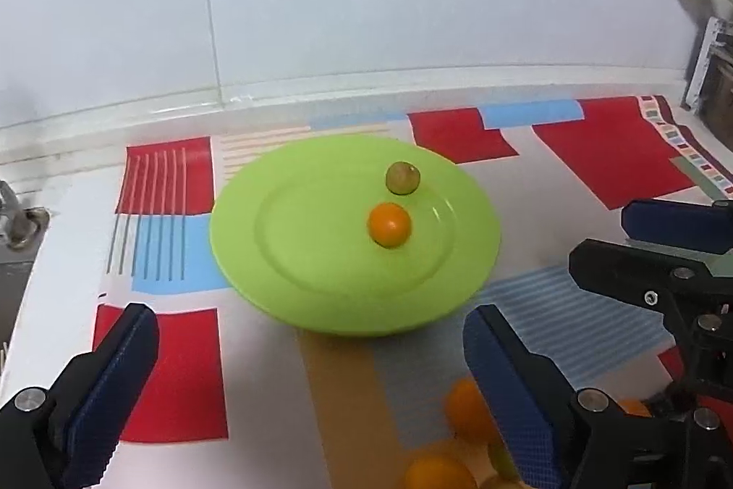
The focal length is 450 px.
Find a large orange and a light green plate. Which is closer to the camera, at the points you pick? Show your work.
Large orange: pixel (438, 485), depth ≈ 16.6 cm
Light green plate: pixel (294, 246), depth ≈ 32.5 cm
Comparison: 16.6 < 32.5
Closer: large orange
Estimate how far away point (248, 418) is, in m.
0.22
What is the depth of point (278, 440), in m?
0.21
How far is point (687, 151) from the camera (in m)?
0.43
